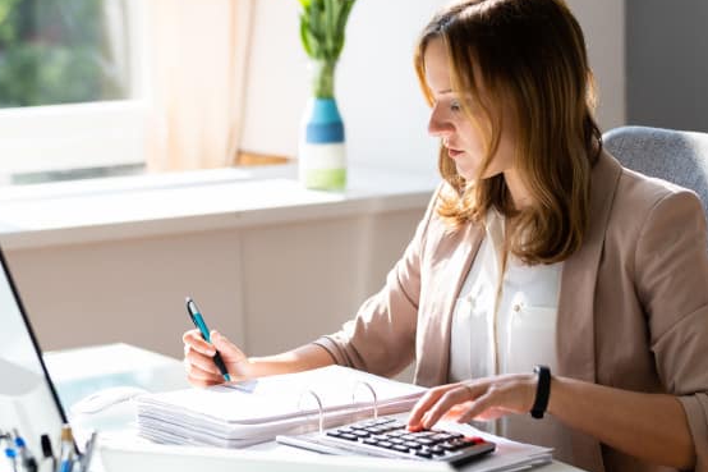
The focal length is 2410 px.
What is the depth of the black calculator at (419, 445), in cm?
255.6
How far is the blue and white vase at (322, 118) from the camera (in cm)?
423.5
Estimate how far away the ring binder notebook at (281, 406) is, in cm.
270.6
